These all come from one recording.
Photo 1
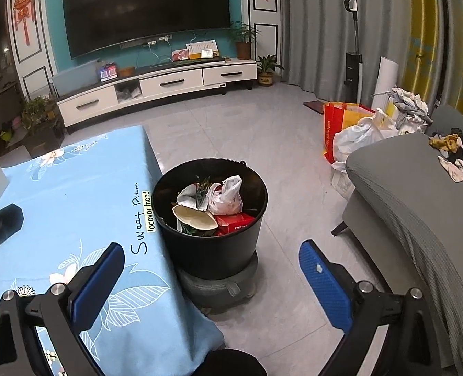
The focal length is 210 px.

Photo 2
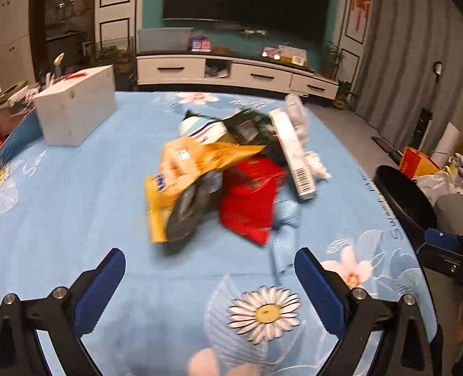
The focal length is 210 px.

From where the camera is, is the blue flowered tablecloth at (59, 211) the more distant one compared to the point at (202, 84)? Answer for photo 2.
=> No.
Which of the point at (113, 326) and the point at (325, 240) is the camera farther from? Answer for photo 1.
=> The point at (325, 240).
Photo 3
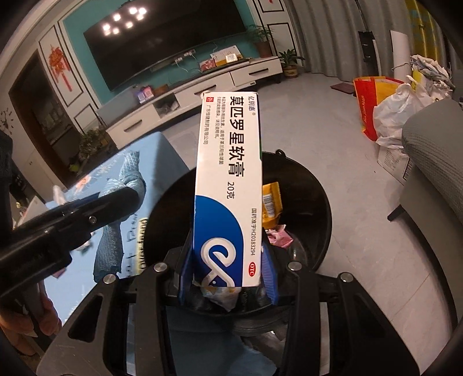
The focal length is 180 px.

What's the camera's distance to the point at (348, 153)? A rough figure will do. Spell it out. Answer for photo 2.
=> Forty-three centimetres.
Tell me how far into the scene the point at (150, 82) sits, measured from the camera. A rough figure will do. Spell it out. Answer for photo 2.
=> One hundred fifty-eight centimetres.
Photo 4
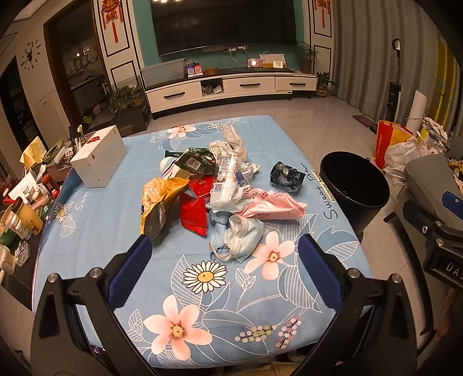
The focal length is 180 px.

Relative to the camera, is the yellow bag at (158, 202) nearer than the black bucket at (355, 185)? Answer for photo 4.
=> Yes.
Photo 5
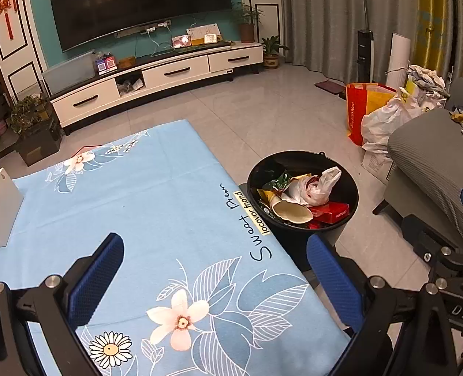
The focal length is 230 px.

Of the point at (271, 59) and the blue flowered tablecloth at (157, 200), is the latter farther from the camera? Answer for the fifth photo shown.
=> No.
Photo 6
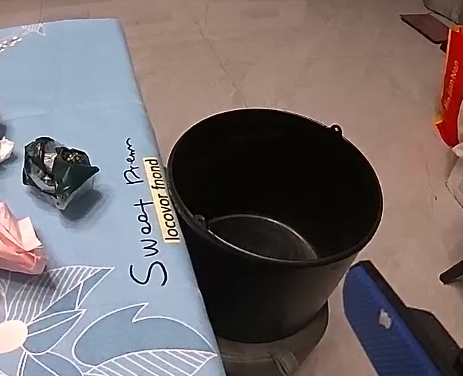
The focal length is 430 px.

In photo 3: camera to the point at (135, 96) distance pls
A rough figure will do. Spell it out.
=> One hundred forty-nine centimetres.
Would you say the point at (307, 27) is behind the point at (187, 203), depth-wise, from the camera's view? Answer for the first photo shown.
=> Yes.
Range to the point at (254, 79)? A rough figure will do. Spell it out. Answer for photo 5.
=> Two hundred four centimetres.
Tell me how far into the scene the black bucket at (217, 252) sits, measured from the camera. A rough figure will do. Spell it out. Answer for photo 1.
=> Thirty-five centimetres.
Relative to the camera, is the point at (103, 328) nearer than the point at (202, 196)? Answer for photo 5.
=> Yes.
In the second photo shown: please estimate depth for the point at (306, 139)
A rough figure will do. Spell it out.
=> Thirty-three centimetres.
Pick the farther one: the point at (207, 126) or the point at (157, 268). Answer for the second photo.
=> The point at (207, 126).
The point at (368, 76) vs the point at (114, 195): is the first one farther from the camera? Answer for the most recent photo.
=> Yes.
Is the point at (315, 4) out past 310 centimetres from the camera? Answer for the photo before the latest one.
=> No.
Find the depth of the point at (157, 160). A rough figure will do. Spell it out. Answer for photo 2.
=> Thirty-one centimetres.
